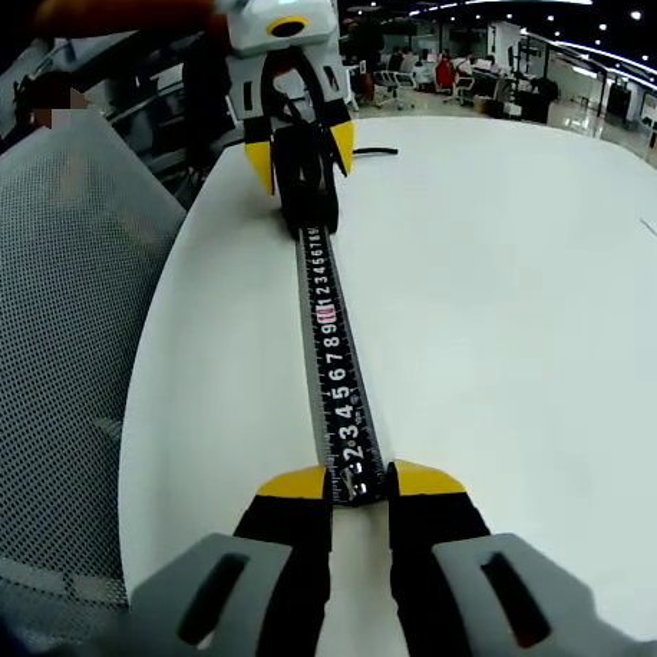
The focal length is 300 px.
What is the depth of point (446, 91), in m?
3.79
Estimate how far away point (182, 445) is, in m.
0.13
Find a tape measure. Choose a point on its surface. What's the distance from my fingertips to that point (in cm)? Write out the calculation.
Where the fingertips would meet: at (373, 460), depth ≈ 12.5 cm
Tape measure: at (344, 423), depth ≈ 12.9 cm
Forward = object depth − fingertip depth = 12.9 − 12.5 = 0.4 cm
Right of the fingertips ≈ -1.3 cm
Down from the fingertips ≈ -1.6 cm
Distance = √(forward² + right² + down²) = √(0.4² + (-1.3)² + (-1.6)²) = 2.1 cm
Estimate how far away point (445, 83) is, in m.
3.71
